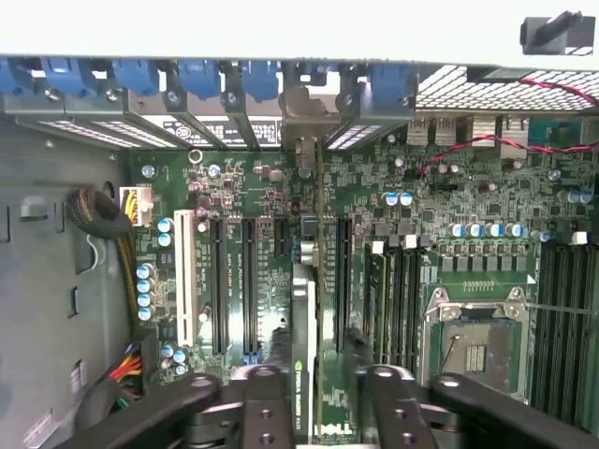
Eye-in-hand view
Question: Camera distance of the motherboard at column 242, row 202 (millimetres)? Roughly is fine.
Answer: about 239 mm

Question: Roughly how far is the spot at pixel column 510, row 203 from the motherboard at column 242, row 202 in the actual scene (millimetres)? Roughly is fine.
Answer: about 180 mm

Question: I'd like to know how much farther the spot at pixel column 402, row 356 is than the spot at pixel column 122, row 220 from where the camera is. I need it in millimetres. Roughly is fine.
Answer: about 59 mm

